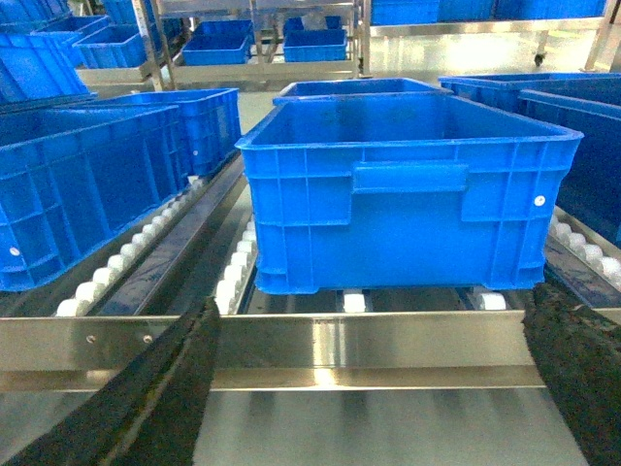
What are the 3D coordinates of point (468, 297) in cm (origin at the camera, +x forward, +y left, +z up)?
(43.7, -17.2, -6.5)

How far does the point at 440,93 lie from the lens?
0.726m

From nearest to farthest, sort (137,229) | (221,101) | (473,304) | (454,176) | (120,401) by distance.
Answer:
(120,401) < (454,176) < (473,304) < (137,229) < (221,101)

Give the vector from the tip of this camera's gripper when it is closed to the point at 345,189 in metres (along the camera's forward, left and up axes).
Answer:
(0.265, -0.019, 0.070)

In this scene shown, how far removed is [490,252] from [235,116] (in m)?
0.862

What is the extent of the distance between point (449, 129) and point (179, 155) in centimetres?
52.2

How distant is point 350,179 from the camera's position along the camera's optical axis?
361 mm

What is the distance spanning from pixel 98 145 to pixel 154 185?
0.151m

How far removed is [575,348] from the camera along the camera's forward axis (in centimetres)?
8.1

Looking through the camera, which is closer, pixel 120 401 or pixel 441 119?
pixel 120 401

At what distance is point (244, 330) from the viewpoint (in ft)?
1.211

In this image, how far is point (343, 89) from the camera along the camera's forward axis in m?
0.999

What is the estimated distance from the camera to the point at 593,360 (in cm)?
7.6

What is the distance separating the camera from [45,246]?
0.462 meters

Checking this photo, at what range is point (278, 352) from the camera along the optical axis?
37.5 centimetres

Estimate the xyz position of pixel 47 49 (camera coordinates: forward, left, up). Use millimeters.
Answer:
(1023, 710, 503)

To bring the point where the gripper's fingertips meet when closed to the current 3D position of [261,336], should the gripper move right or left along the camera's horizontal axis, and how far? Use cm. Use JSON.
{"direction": "left", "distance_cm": 6.1}

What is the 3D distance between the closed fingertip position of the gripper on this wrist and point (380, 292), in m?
0.358

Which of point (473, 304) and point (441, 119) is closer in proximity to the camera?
point (473, 304)

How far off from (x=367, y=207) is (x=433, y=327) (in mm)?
129

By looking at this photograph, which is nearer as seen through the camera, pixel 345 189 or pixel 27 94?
pixel 345 189

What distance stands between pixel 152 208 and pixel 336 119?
0.376m

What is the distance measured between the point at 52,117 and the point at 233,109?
421 mm

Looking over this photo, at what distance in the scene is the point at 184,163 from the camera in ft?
2.673

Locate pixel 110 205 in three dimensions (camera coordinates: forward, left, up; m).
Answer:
(0.564, 0.300, 0.051)

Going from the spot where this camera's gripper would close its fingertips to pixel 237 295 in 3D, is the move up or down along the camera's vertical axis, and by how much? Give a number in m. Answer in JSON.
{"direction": "down", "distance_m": 0.044}

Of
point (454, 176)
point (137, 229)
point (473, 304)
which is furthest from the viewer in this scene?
point (137, 229)
